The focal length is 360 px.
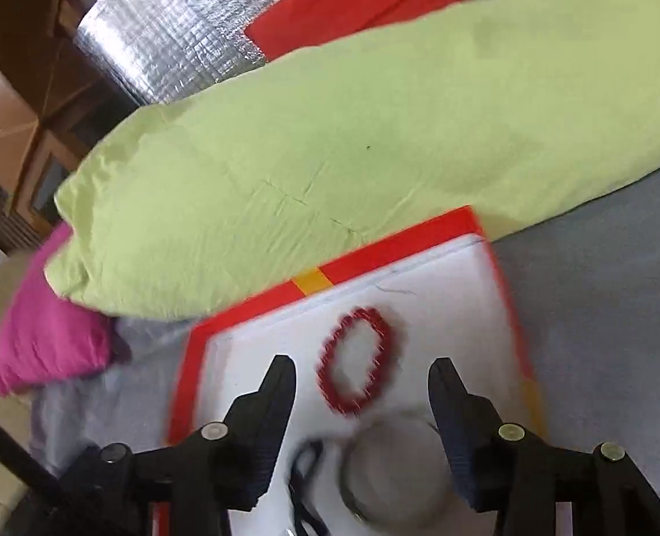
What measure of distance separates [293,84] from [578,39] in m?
0.19

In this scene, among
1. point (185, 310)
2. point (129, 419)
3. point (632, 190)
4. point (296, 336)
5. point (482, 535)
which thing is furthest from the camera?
point (129, 419)

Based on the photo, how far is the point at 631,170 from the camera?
14.6 centimetres

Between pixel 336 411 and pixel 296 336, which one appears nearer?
pixel 336 411

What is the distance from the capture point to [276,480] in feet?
0.63

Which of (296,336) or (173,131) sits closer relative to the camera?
(296,336)

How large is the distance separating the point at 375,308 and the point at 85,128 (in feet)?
2.94

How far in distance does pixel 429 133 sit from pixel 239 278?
17.9 cm

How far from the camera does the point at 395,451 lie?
0.16 metres

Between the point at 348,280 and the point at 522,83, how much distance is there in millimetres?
170

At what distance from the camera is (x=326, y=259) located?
0.25m

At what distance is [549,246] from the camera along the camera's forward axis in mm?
179

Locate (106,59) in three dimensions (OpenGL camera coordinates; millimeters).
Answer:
(-604, 545, -676)

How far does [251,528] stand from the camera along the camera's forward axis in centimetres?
17.9

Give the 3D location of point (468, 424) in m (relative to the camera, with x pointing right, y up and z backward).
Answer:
(0.034, -0.040, -0.078)

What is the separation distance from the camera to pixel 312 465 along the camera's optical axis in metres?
0.18

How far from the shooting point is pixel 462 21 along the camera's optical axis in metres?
0.19
